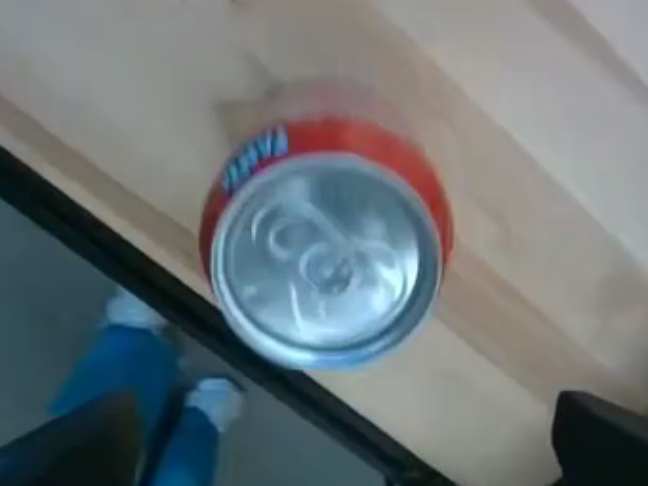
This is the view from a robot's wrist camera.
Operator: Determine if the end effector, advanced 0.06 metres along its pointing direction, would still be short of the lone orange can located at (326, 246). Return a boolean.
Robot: False
